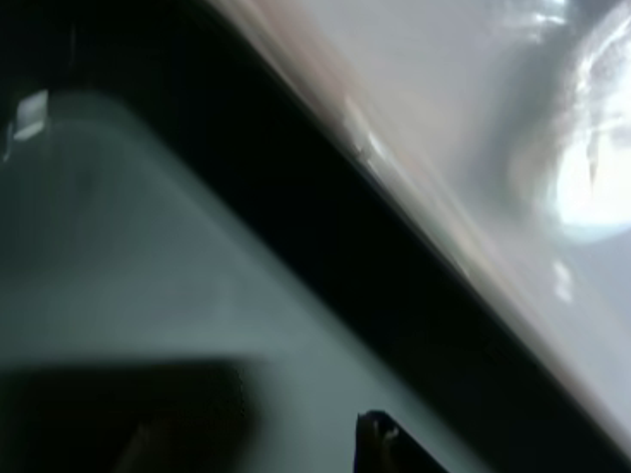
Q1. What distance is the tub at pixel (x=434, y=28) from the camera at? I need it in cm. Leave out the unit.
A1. 15.0

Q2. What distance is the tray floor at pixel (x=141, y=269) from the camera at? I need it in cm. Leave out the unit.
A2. 11.0

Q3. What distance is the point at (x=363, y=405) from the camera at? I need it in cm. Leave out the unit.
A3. 12.8

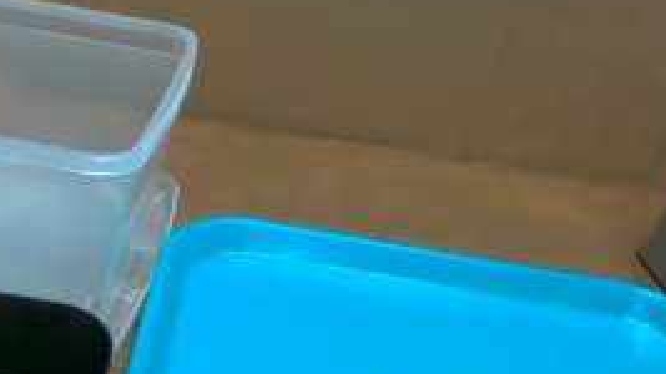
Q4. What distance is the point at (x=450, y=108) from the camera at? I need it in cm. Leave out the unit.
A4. 63.9

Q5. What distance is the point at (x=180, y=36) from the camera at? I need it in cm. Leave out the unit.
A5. 44.0

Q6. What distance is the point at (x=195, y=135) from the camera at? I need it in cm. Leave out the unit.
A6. 58.5

